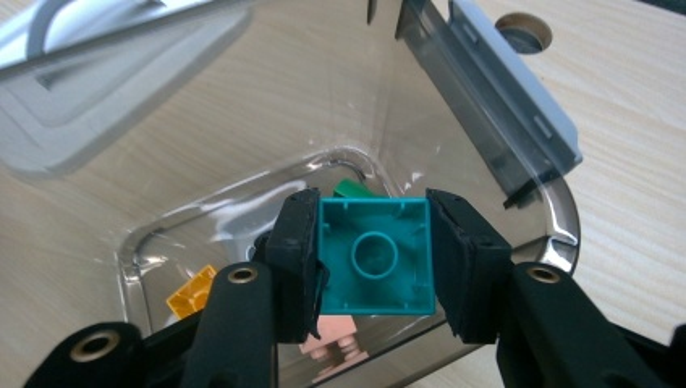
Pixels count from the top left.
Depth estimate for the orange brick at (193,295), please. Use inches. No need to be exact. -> About 8 inches.
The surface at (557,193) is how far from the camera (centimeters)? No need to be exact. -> Roughly 11 centimeters.
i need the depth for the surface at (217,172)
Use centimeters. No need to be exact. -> Maybe 26 centimeters.
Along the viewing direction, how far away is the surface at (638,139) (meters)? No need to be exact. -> 0.26 meters or so.
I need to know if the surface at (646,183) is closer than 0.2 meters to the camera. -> No.
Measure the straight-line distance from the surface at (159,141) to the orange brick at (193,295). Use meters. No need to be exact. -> The distance is about 0.09 meters.
